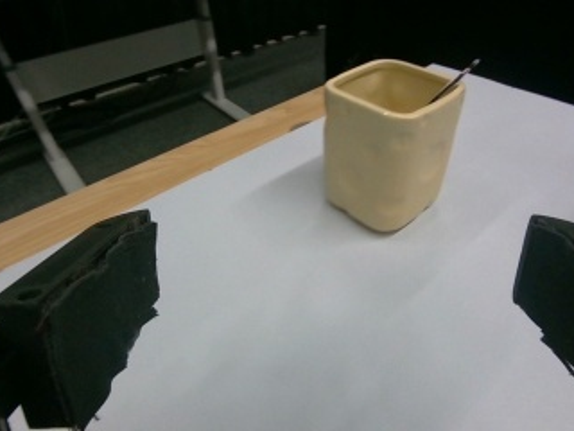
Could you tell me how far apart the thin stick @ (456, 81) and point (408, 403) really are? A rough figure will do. 0.22 meters
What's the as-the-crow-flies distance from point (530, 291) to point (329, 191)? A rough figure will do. 0.26 meters
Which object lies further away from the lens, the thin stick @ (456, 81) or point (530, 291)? The thin stick @ (456, 81)
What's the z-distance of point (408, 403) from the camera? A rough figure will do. 0.22 meters
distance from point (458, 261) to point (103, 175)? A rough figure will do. 1.50 meters
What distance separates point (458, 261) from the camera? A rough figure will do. 0.30 meters
